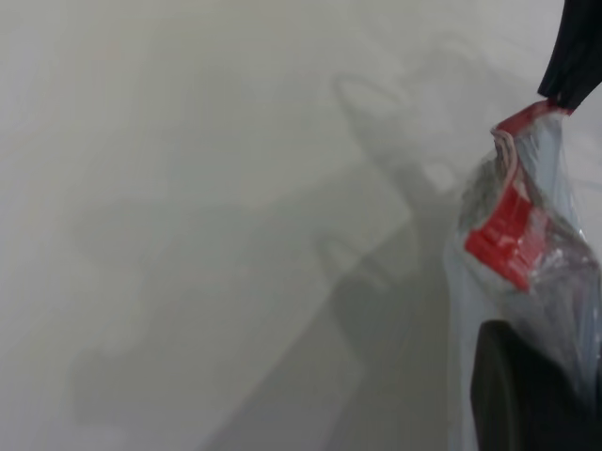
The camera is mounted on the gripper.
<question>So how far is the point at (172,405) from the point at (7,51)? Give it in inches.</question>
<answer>6.7 in</answer>
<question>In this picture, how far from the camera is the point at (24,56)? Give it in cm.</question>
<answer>25.3 cm</answer>
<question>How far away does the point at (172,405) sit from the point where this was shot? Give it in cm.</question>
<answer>20.7 cm</answer>
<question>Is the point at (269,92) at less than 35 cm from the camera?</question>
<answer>Yes</answer>
